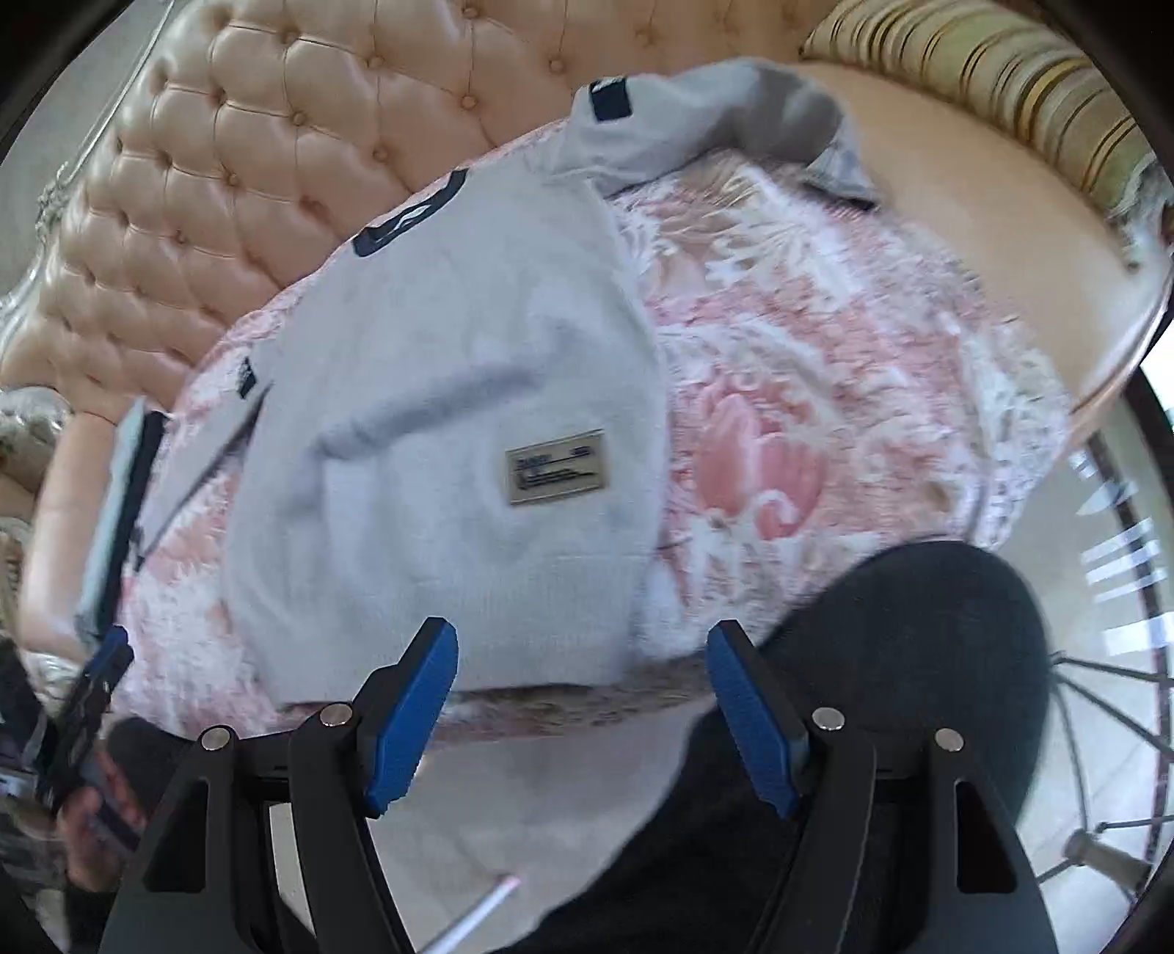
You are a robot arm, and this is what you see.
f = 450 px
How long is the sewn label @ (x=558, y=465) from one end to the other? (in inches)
approximately 1.7 inches
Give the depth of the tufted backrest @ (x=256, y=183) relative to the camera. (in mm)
approximately 398 millimetres
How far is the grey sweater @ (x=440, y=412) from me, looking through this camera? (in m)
approximately 0.212 metres
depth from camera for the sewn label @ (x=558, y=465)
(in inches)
approximately 7.3 inches
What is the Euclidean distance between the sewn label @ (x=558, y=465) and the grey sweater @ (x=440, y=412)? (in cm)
approximately 7.1 centimetres
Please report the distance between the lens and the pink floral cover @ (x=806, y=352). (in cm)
approximately 17.8 centimetres
